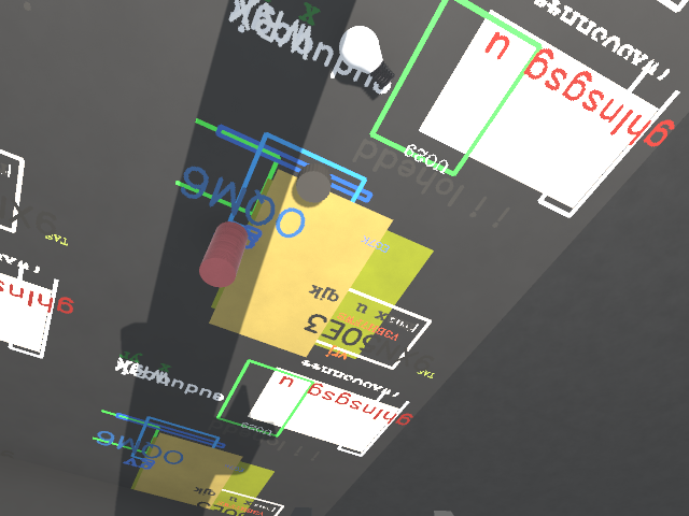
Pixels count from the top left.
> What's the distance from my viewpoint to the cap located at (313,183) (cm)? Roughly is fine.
around 39 centimeters
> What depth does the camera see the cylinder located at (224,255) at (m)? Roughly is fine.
around 0.39 meters
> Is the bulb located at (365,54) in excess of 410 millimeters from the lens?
no
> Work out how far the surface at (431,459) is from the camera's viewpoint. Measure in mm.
around 1871 millimeters
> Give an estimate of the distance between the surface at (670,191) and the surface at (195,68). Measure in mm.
around 1269 millimeters
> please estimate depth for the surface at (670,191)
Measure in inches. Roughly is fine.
around 48 inches
